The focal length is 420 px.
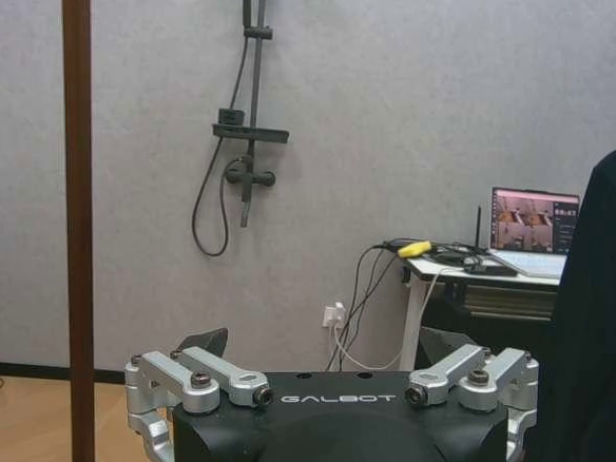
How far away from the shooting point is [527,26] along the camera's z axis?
1560mm

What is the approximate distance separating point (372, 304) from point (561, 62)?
3.843 feet

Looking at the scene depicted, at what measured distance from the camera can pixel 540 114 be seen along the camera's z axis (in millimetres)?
1612

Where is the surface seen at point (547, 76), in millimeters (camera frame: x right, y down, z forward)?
(910, -586, 1589)

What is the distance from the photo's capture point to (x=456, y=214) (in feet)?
5.473

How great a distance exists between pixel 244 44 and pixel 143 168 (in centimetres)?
60.2

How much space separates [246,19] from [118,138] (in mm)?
652

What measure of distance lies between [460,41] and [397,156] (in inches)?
18.79

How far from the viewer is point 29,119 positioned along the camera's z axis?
1.572 meters

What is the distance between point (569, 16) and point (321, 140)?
102.0 cm

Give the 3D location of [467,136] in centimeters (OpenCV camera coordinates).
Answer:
(61.8, -36.5, 161.9)

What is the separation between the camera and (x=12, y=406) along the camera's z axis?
153.7cm

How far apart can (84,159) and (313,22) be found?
3.451 feet

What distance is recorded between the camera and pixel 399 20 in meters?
1.547

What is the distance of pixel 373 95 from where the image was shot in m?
1.588

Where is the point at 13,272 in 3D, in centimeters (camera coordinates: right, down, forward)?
(-119.8, 16.9, 166.1)

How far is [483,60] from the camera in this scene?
5.169ft

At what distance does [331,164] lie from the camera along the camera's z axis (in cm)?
162.4
